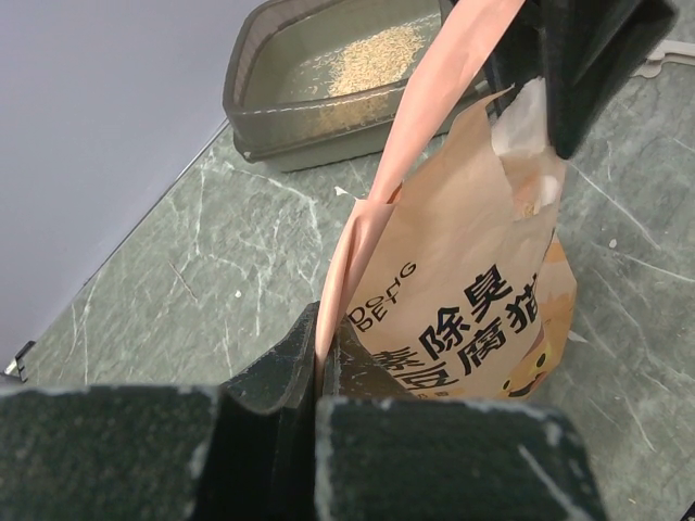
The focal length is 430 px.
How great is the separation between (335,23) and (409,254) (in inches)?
22.64

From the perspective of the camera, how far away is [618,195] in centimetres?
37.2

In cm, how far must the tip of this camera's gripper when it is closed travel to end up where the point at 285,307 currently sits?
33.9

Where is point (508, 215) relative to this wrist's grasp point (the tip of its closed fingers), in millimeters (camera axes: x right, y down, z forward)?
(71, -37, 19)

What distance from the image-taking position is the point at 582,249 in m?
0.365

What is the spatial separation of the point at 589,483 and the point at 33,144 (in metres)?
0.721

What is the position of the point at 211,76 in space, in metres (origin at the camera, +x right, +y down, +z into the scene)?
(-0.216, -0.299, 0.677)

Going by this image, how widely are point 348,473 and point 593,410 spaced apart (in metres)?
0.349

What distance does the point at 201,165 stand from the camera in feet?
2.239

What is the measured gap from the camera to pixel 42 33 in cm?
52.1

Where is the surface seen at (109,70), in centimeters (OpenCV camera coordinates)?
(-32.9, -26.8, 58.3)

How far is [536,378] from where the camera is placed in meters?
0.255

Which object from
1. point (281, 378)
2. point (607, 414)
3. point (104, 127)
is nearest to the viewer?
point (281, 378)

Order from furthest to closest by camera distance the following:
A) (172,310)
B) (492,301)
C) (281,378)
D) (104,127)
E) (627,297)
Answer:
(104,127)
(172,310)
(627,297)
(492,301)
(281,378)

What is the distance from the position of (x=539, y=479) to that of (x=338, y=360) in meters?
0.065

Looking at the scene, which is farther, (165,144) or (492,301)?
(165,144)

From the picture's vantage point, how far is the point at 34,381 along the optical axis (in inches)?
24.85

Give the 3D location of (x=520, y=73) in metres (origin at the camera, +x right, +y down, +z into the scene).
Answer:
(0.092, -0.100, 0.222)

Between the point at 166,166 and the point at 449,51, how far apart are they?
0.685 meters

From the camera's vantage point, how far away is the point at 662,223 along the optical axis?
346 millimetres

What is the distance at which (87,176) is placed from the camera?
633 mm

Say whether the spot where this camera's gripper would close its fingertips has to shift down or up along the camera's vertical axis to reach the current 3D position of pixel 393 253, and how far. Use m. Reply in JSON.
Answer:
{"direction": "up", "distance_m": 0.021}

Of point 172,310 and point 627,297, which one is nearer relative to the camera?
point 627,297

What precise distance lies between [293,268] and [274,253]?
0.134 ft

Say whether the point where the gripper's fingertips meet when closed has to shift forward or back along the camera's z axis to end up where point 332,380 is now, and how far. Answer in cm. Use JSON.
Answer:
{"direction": "back", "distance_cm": 6.5}

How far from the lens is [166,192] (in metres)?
0.693

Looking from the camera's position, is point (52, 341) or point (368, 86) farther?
point (52, 341)
